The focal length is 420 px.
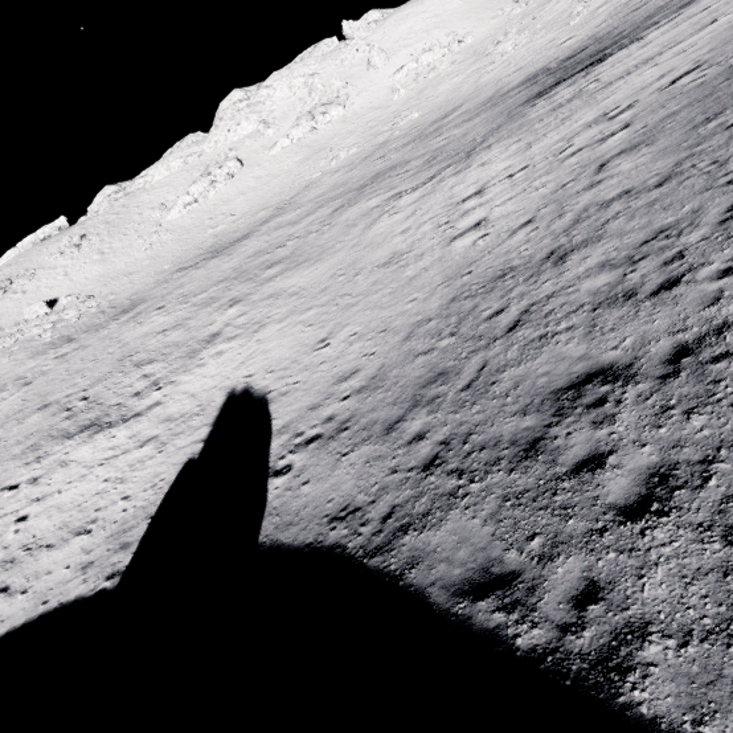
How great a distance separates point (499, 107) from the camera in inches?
1143

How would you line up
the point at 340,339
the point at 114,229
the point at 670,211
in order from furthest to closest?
the point at 114,229 > the point at 340,339 > the point at 670,211

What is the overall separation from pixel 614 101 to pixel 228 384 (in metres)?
20.0

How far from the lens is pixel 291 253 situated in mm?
28407

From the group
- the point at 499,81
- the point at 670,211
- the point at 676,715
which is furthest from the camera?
the point at 499,81

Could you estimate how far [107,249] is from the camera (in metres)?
52.2

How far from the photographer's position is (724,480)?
5.06 metres

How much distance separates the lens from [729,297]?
22.6 ft

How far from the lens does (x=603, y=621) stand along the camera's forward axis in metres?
4.85

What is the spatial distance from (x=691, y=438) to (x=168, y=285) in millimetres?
41127

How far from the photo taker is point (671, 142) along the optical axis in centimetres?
1157

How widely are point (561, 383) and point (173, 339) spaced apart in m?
24.7

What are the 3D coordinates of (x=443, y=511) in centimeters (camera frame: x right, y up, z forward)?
(143, -266, 774)

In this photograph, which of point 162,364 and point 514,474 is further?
point 162,364

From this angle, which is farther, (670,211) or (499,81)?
(499,81)

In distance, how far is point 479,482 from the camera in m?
7.67

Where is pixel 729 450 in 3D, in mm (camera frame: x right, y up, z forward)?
(4674, -1083, 5268)

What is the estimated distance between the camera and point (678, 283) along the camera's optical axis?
7.86 m

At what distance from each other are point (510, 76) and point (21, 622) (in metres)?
49.1

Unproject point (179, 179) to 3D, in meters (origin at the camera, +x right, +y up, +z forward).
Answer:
(-26.49, 26.59, 61.12)

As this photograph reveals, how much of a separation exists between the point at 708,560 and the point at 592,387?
135 inches

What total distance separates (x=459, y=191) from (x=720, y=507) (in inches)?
717

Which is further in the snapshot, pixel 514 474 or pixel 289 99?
pixel 289 99
